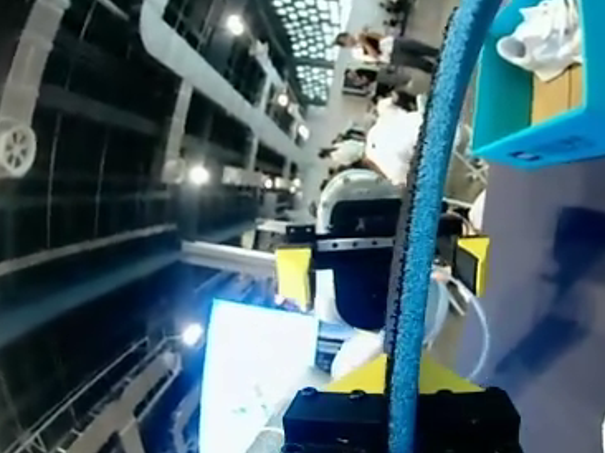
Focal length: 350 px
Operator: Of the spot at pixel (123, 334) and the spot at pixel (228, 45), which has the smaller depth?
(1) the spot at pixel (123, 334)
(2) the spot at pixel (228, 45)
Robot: (1)
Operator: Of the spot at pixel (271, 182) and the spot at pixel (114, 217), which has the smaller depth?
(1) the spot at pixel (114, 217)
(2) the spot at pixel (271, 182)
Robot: (1)
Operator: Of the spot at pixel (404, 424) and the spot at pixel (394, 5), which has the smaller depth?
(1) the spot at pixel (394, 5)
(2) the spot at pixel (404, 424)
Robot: (2)
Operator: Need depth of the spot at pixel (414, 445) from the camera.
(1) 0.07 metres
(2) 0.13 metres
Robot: (1)
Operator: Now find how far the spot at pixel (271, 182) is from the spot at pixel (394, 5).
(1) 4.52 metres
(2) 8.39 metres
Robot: (1)
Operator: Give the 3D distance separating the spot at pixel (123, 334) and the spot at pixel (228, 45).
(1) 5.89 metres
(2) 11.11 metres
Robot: (1)
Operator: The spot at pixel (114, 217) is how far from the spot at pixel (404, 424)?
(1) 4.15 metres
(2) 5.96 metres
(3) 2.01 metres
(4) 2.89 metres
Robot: (2)
